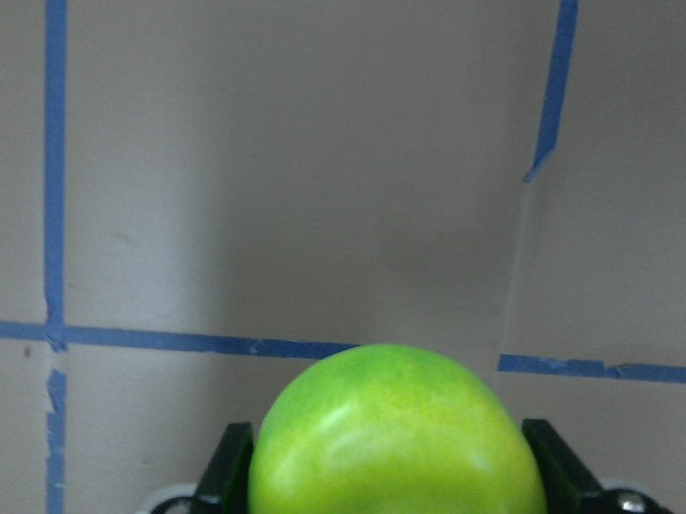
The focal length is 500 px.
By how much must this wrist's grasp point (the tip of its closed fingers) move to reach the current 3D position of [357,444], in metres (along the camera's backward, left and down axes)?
(0.028, 0.009, -0.008)

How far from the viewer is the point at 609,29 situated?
24.5cm

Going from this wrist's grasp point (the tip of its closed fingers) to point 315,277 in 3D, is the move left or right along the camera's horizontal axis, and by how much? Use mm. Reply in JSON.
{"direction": "left", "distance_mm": 28}

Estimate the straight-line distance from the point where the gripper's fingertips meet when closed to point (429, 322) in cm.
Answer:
11.6

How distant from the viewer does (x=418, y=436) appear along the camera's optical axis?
5.27 inches

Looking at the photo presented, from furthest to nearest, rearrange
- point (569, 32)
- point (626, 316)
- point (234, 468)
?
point (626, 316)
point (569, 32)
point (234, 468)

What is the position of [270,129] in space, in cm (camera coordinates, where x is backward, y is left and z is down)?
(-24.8, 3.8, -6.5)

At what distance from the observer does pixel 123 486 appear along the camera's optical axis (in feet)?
0.923

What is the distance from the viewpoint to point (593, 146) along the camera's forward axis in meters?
0.255

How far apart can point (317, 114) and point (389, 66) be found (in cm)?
4.2

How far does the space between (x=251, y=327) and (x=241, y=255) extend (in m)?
0.039

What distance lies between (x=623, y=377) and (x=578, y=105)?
0.152 m

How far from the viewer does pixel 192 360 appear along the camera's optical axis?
0.882 ft

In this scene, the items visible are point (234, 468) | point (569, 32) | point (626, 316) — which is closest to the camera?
point (234, 468)

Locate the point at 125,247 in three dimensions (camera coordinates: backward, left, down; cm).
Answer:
(-25.7, 11.4, -0.6)

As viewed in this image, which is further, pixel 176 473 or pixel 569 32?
pixel 176 473

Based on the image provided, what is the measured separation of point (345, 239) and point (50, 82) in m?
0.163

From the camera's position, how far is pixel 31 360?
0.266m

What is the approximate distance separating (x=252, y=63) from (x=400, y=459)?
19.5 cm

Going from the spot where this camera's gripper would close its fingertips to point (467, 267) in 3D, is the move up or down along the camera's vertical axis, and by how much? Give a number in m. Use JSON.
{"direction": "up", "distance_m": 0.053}

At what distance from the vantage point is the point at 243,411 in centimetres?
27.5

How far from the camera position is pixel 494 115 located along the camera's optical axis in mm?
250

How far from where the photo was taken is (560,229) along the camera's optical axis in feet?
0.860

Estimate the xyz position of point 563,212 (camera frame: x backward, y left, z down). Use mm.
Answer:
(-261, -114, -24)

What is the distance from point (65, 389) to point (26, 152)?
12.6 centimetres

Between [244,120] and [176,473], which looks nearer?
[244,120]

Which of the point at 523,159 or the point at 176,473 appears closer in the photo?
the point at 523,159
